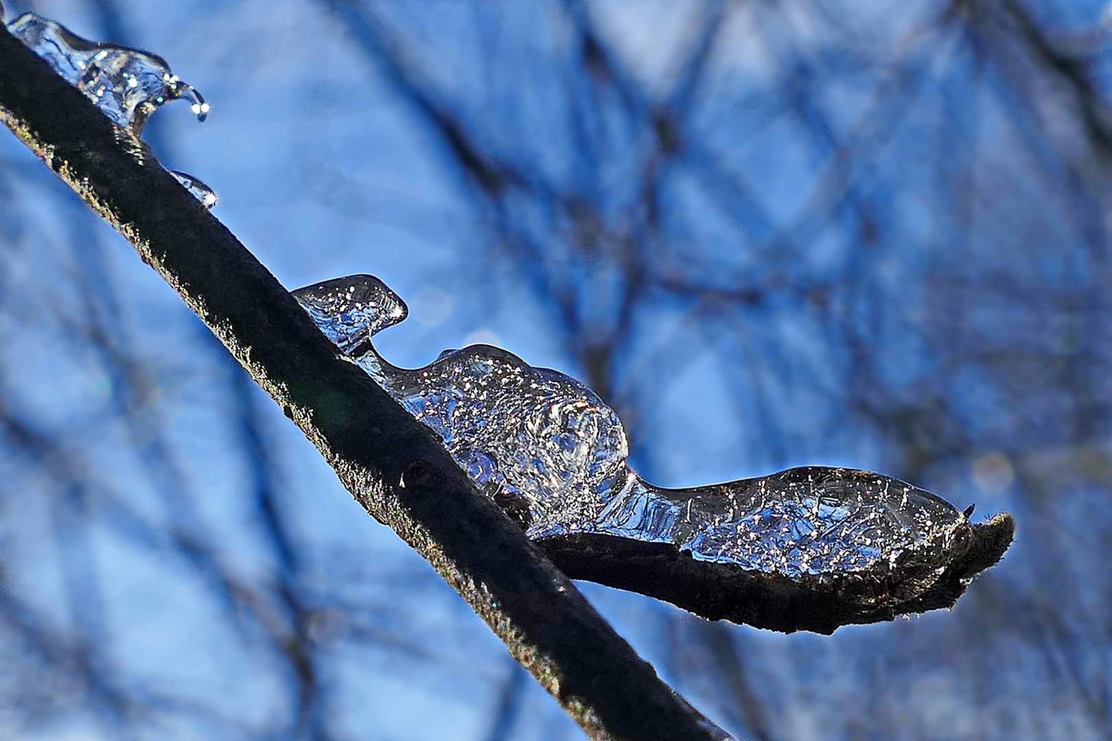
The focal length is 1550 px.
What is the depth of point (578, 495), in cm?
15.6
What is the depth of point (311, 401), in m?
0.13
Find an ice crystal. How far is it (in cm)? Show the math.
Location: (594, 470)
Edge pixels: (294, 292), (939, 570)
Size in pixels = sqrt((939 - 294)^2 + (570 - 292)^2) = 702 px
Physical size ≈ 7.0 cm
Distance from the camera = focal length * physical size / size in pixels = 1550 * 7.0 / 702 = 15.5 cm
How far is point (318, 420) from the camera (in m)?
0.13
